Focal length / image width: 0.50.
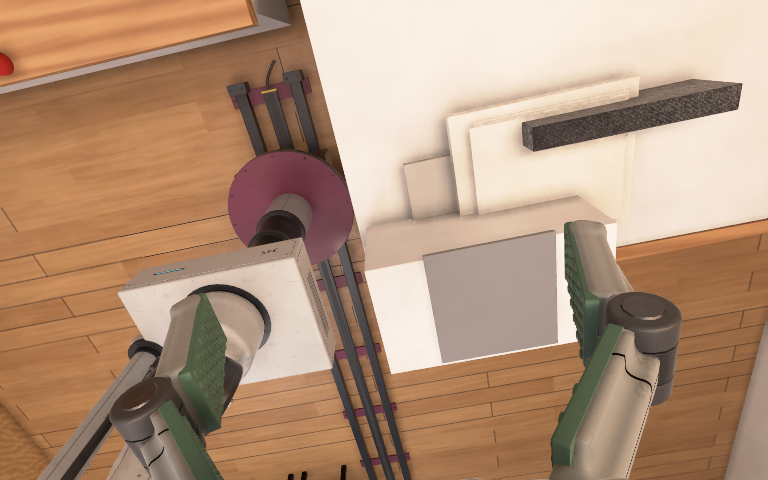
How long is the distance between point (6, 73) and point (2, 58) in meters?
0.028

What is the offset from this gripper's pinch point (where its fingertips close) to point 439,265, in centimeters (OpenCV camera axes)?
(11.0, 3.3, 62.8)

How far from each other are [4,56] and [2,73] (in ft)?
0.114

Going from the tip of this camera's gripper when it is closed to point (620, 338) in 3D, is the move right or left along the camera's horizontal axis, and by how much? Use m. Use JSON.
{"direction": "right", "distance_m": 0.054}

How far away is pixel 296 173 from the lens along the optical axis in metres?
1.438

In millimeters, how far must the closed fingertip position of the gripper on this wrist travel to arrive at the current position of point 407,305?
686

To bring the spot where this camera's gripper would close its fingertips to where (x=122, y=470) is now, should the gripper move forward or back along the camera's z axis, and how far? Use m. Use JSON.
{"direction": "forward", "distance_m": 0.301}

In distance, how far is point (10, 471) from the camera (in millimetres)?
2202

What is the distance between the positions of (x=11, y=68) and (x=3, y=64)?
19mm

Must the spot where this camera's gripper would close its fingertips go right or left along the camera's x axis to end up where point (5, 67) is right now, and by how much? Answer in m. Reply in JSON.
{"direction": "left", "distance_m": 0.754}

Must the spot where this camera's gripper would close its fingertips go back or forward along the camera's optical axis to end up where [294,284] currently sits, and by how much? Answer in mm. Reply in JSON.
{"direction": "forward", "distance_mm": 659}

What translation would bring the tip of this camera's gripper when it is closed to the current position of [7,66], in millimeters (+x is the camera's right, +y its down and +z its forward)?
(-753, -364, 635)

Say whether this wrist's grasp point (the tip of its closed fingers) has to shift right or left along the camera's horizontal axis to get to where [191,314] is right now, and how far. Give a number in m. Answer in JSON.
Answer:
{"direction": "left", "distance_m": 0.069}

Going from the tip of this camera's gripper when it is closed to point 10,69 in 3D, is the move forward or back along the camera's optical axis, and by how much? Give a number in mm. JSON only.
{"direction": "forward", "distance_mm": 643}

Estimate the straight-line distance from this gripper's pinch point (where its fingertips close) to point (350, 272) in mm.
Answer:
1730

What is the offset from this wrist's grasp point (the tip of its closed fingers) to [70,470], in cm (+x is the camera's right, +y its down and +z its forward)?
(-42.3, 29.3, 37.6)

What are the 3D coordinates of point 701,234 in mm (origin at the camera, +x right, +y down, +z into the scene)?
(823, -14, 1027)

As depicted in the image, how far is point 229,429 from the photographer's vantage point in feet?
7.753

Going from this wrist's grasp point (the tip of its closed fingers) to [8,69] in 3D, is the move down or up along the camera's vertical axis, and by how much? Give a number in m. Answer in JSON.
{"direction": "up", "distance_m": 0.360}

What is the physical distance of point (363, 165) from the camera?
3.064ft
